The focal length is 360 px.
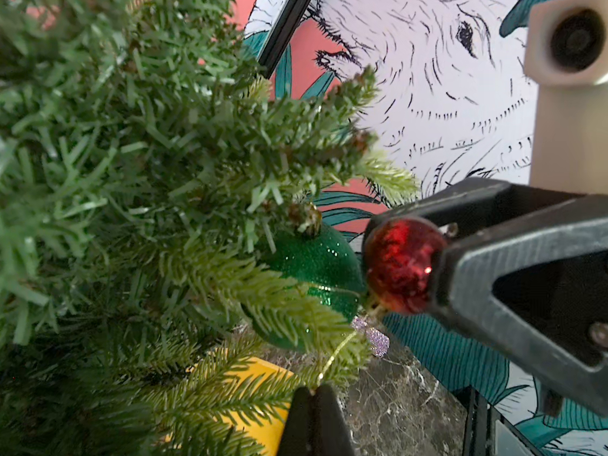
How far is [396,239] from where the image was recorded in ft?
0.35

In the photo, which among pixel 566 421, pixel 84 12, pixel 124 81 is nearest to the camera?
pixel 84 12

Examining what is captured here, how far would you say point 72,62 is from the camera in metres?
0.07

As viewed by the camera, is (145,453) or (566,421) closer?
(145,453)

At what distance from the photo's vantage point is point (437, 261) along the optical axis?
0.10 metres

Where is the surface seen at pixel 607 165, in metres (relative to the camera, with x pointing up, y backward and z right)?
(0.022, -0.131, 0.113)

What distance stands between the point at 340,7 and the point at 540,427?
0.84 m

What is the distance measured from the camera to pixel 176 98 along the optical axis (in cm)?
11.1

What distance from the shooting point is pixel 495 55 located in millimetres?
578

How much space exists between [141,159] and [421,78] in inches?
25.46

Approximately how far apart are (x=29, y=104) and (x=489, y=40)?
676 mm

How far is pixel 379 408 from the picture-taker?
56.9 cm

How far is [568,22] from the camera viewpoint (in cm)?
12.5

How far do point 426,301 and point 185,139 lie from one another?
0.259 feet

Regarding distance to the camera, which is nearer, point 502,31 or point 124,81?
point 124,81

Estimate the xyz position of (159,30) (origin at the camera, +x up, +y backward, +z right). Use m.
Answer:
(0.056, -0.107, -0.044)

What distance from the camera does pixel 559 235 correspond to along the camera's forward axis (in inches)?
3.90

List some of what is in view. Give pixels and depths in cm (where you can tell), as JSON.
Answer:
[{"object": "thin gold thread", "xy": [334, 355]}, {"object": "glossy red ball", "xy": [403, 265], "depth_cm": 10.2}, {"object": "glittery green ball", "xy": [309, 270]}]
